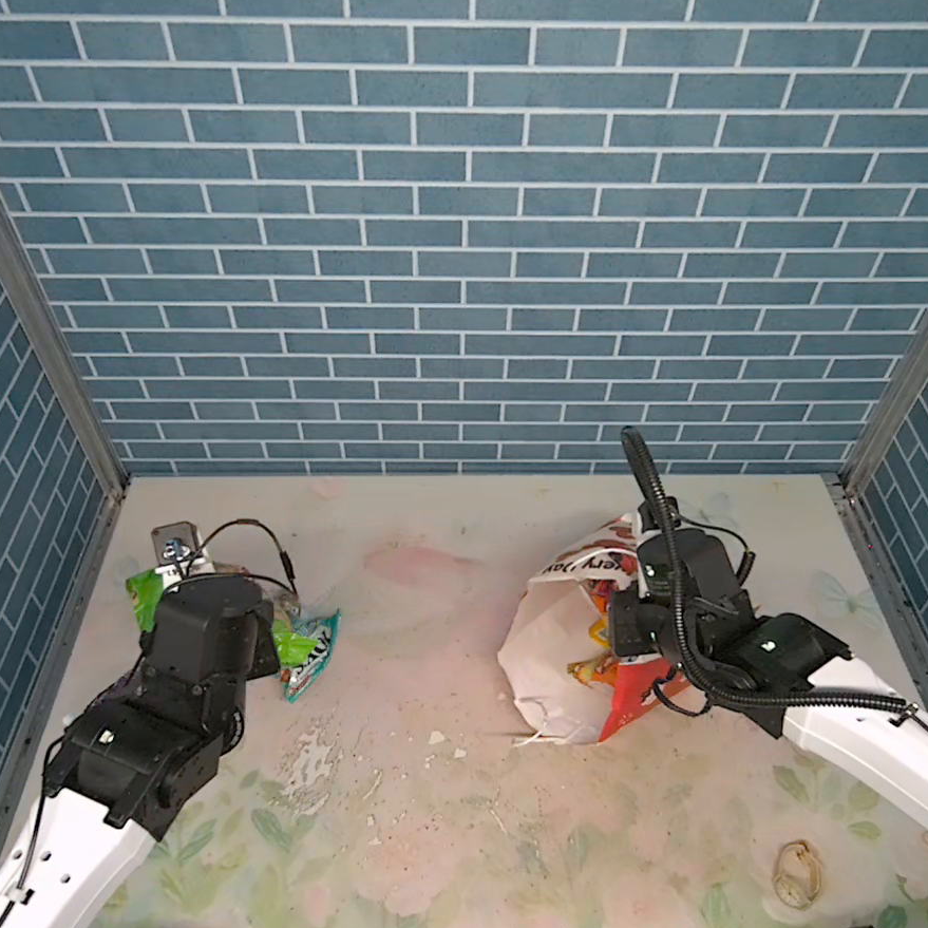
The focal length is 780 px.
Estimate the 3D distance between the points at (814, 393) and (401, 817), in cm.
85.1
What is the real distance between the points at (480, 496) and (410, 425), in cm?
15.7
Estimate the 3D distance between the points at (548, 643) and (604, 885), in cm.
29.8
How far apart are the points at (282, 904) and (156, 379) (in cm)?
74.8
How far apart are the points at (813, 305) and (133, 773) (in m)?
1.01
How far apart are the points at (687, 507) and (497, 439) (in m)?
0.32
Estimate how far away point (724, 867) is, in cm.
85.6
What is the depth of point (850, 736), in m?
0.52
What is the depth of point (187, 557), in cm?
61.1
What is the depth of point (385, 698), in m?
1.00
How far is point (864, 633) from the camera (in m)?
1.07
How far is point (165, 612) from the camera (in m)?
0.51
